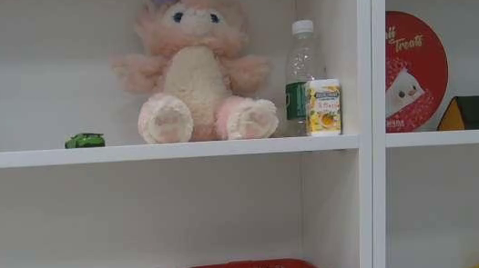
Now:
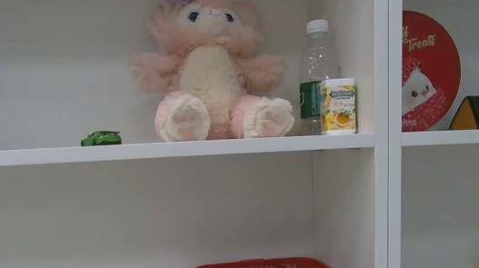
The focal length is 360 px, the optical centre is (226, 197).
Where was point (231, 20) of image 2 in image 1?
[216, 21]
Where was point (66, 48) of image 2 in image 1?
[50, 49]
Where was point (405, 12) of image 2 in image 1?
[390, 12]
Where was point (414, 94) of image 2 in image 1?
[402, 95]
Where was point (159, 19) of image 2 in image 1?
[144, 20]
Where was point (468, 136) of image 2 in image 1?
[456, 137]
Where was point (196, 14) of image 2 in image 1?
[180, 14]
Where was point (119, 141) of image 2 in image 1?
[103, 143]
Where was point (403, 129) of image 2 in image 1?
[389, 130]
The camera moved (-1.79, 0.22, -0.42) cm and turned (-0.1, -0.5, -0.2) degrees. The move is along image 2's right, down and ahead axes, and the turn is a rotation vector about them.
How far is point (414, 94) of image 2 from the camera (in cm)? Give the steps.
Same point in image 1: (402, 95)
Lens distortion: small
With the camera's turn undone = (402, 95) rotated by (0.1, 0.5, 0.2) degrees = (406, 95)
Shift in x = 406 − 414 = -8 px, too small to triangulate
Estimated depth ≈ 64.2 cm
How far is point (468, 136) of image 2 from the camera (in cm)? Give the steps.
Same point in image 1: (456, 137)
Lens distortion: small
With the camera's turn undone = (456, 137) rotated by (0.1, 0.5, 0.2) degrees = (461, 137)
Shift in x = 461 − 468 = -7 px, too small to triangulate
Estimated depth ≈ 48.8 cm
